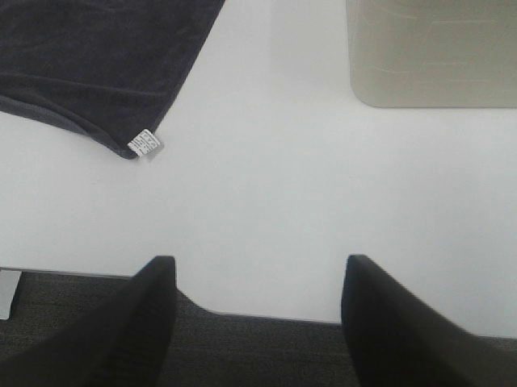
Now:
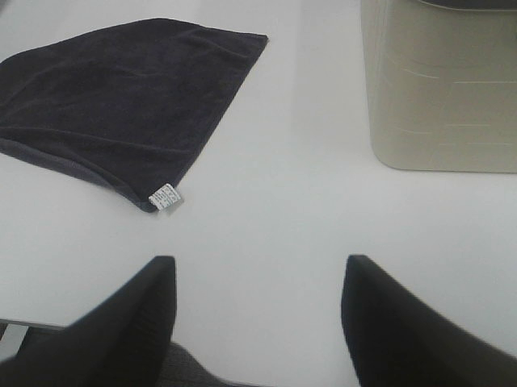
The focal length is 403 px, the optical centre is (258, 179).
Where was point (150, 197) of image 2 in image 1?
[129, 144]
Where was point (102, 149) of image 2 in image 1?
[74, 94]
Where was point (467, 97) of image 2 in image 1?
[445, 36]
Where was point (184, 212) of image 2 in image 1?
[165, 158]
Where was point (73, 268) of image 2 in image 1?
[59, 217]
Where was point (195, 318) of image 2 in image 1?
[182, 260]
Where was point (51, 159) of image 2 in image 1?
[23, 106]
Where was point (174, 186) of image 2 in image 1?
[153, 131]
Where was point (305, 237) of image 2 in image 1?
[285, 179]
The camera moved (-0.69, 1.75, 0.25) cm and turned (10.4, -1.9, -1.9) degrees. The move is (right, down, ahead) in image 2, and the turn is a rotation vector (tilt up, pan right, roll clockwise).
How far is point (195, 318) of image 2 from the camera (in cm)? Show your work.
Same point in image 1: (182, 260)
Lens distortion: small
With the camera's turn undone = (182, 260) rotated by (-10.4, 1.9, 1.9) degrees = (188, 337)
Parallax in y = 337 - 318 = 19 px
Pixels from centre = 337 - 179 = 158 px
Depth = (focal length × move down - pixels from centre × move ahead) / parallax = (403 × 1.75 - 158 × 0.25) / 19 = (705.25 - 39.5) / 19 = 665.75 / 19 = 35.0 cm
